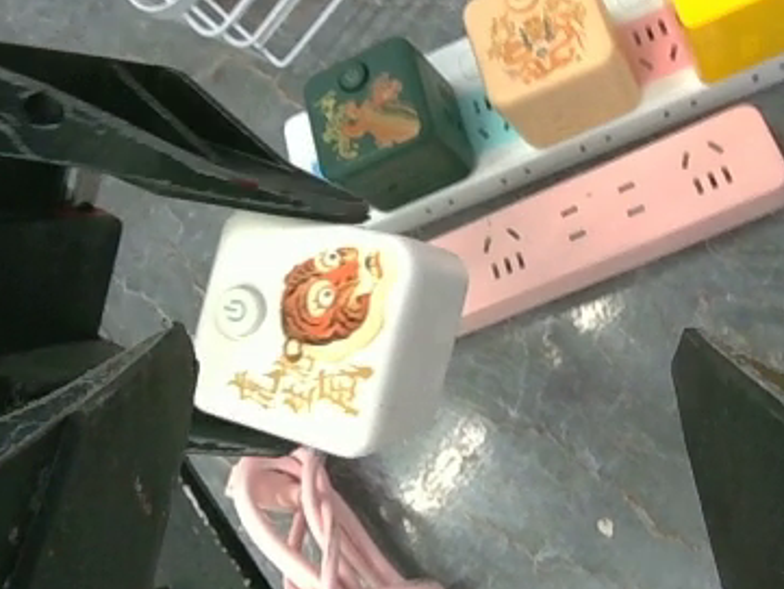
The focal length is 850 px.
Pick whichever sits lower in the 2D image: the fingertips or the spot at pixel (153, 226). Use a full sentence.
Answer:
The fingertips are lower in the 2D image.
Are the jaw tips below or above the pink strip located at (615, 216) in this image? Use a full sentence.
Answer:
In the image, the jaw tips are below the pink strip located at (615, 216).
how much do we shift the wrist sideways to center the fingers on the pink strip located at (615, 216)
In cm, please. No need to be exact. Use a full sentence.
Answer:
The TCP must translate sideways to align with the pink strip located at (615, 216), by 8 cm to the right.
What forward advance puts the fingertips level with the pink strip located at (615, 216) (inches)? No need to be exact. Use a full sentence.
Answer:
The approach depth from the fingertips to the pink strip located at (615, 216) is about 7 in.
